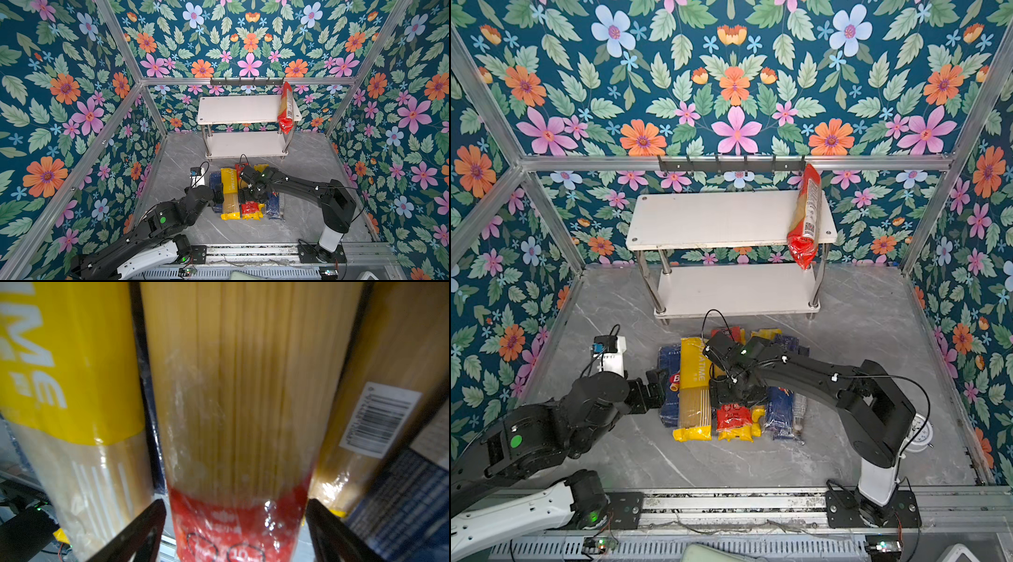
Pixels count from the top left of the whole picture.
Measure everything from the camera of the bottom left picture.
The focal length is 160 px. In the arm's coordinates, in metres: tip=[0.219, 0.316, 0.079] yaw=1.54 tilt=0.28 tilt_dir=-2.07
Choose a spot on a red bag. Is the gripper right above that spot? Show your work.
Red bag: at (238, 391)
Where the gripper would land: (233, 506)
Error right in the image ~ 0.006 m
Error up in the image ~ 0.068 m
Image right, in the arm's axes = (cos(yaw), sin(yaw)) = (cos(1.54), sin(1.54)) = (0.031, 1.000)
Image up, in the arm's axes = (-sin(yaw), cos(yaw)) = (-1.000, 0.031)
Move = error right * image right + error up * image up = 0.006 * (0.031, 1.000) + 0.068 * (-1.000, 0.031) = (-0.068, 0.008) m
New position = tip + move = (0.219, 0.316) + (-0.068, 0.008) = (0.151, 0.324) m
Distance to move = sqrt((-0.068)**2 + 0.008**2) = 0.068 m
Lined up (within 0.02 m)? 0.068 >= 0.02, so no
